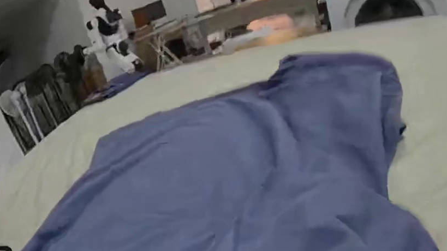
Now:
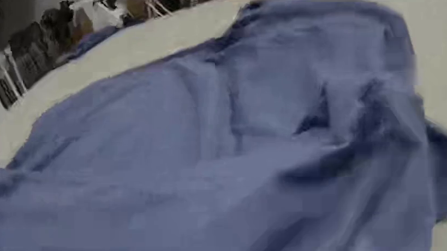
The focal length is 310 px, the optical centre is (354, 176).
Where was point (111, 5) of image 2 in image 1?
[123, 52]
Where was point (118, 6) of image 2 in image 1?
[130, 53]
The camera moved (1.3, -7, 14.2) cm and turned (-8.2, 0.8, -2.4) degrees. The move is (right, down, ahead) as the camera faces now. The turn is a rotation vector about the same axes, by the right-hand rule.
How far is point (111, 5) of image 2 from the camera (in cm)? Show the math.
Match in image 1: (123, 52)
Lens distortion: too large to triangulate
Depth by eye ≈ 254.0 cm
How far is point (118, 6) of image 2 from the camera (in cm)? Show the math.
Match in image 1: (130, 53)
Lens distortion: too large to triangulate
Depth by eye ≈ 263.4 cm
